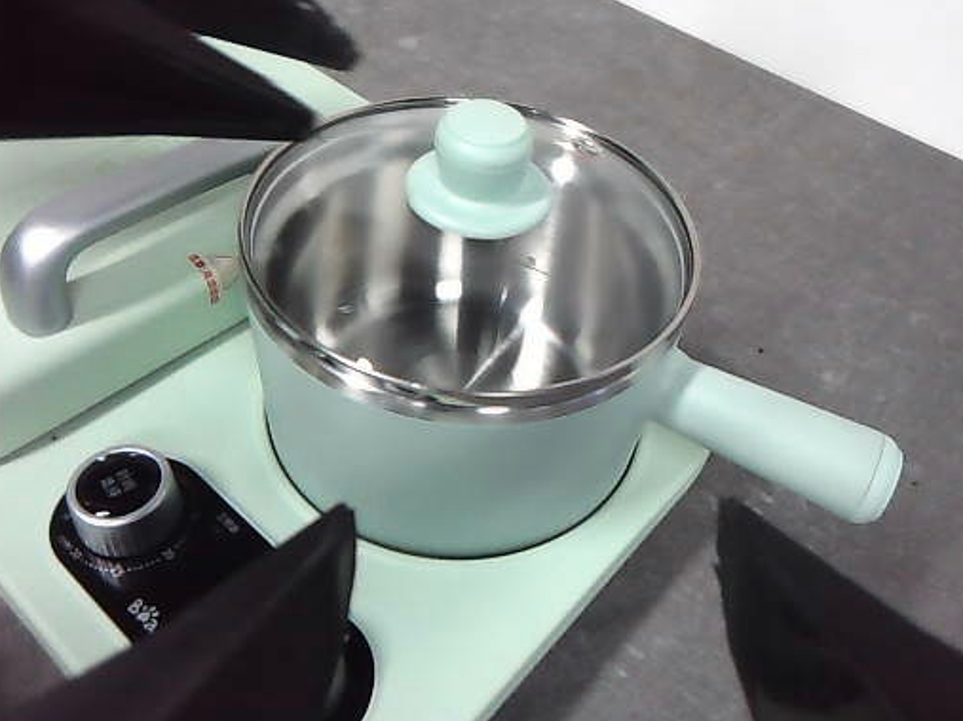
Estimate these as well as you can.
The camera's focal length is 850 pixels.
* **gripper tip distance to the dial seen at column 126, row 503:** 21.1 cm
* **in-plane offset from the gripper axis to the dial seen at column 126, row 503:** left 13.5 cm; down 8.5 cm
